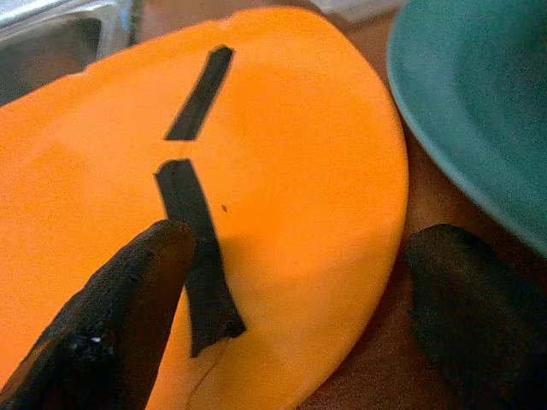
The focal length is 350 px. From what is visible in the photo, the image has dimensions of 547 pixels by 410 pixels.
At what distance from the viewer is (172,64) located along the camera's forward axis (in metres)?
0.204

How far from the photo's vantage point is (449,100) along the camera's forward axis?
0.379ft

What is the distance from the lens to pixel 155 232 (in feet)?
0.287

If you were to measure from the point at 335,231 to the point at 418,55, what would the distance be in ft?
0.247

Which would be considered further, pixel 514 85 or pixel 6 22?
pixel 6 22

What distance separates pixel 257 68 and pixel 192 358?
0.468 ft

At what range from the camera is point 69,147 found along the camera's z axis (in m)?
0.186

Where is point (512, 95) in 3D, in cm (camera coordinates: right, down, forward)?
(8.3, -3.7, 11.9)

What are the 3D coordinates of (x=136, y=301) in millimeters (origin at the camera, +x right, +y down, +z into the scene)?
(-27, 19, 66)

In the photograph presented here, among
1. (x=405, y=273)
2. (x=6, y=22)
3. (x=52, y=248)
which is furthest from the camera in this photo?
(x=6, y=22)

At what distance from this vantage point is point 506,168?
0.095m

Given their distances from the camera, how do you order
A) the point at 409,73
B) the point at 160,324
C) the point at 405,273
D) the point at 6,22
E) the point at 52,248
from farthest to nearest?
the point at 6,22 → the point at 52,248 → the point at 409,73 → the point at 405,273 → the point at 160,324

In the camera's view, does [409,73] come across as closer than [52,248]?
Yes

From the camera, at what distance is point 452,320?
0.250 feet

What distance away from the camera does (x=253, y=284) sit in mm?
108

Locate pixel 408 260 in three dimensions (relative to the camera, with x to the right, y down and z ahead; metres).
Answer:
(0.036, 0.015, 0.091)

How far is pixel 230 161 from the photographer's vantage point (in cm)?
14.7

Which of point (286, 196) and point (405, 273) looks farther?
point (286, 196)

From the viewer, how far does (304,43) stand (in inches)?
6.72

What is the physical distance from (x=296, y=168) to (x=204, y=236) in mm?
43

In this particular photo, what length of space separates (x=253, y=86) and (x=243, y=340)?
0.123 m

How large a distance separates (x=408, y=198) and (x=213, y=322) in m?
0.075

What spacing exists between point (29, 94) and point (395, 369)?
240mm
